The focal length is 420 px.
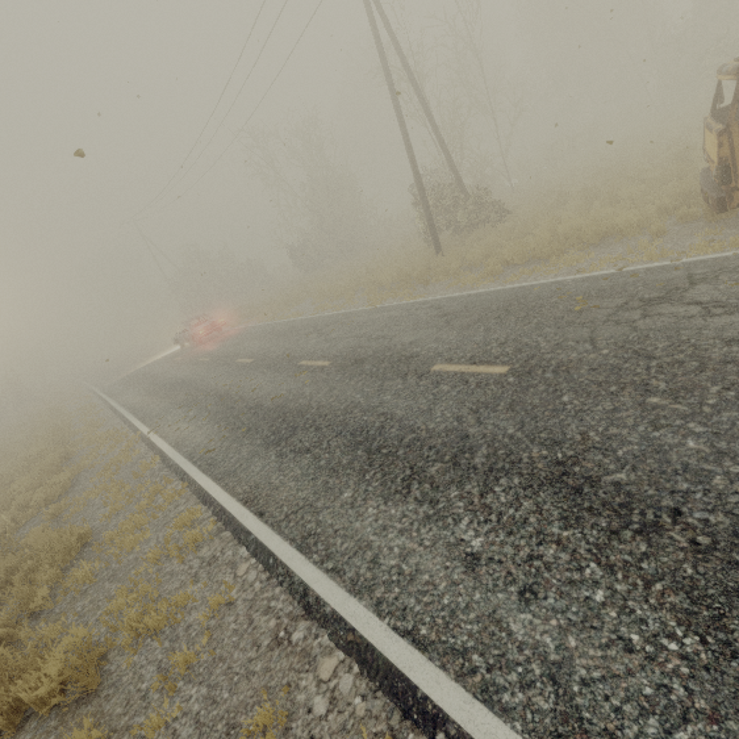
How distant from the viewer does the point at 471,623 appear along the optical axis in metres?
3.13

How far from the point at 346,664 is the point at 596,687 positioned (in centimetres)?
189

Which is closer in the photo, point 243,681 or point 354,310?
point 243,681

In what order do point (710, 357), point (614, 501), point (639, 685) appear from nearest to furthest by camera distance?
point (639, 685), point (614, 501), point (710, 357)

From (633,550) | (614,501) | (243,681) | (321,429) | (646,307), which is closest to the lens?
(633,550)

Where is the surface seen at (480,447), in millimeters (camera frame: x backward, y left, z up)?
(-4720, -1252, -872)

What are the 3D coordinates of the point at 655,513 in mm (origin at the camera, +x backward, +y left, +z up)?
(-3121, -2146, -1075)

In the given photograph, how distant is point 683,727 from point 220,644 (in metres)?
3.88

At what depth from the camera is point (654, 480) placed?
3348 millimetres

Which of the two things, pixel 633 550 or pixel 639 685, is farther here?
pixel 633 550

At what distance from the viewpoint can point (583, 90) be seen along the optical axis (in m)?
33.1

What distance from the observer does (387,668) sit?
3.21m

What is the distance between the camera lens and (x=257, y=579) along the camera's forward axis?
16.1 ft

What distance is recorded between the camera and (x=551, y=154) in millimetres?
25960

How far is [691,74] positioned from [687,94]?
1.43m

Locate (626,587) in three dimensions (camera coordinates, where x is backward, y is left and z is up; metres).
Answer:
(-2.81, -1.72, -1.45)

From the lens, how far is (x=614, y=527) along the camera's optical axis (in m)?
3.18

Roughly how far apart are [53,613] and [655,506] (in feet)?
25.5

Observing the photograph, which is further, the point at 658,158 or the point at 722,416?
the point at 658,158

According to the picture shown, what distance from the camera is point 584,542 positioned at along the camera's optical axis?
321cm

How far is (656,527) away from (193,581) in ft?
16.8
